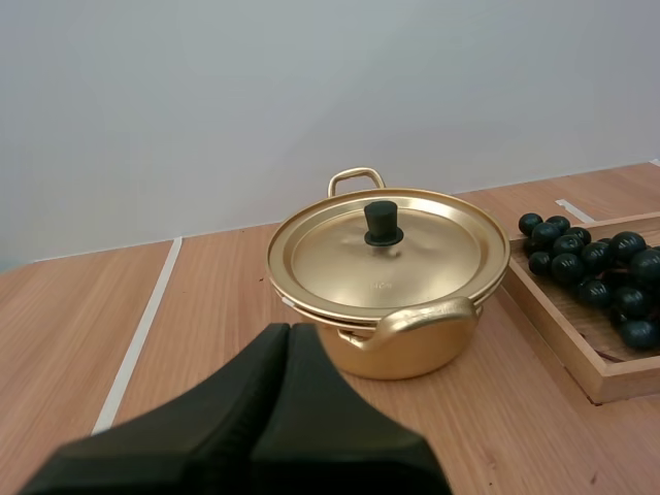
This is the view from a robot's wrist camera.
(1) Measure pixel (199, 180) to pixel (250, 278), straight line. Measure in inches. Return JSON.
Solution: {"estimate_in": 5.6}
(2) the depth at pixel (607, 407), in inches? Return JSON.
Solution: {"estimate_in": 9.4}
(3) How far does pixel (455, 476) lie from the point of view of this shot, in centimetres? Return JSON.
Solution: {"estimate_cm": 21.6}
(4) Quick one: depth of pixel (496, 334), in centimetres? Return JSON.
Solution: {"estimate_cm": 30.1}
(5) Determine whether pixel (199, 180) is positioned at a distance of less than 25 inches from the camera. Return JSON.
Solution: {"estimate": true}
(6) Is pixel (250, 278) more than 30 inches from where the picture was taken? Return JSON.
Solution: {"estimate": false}
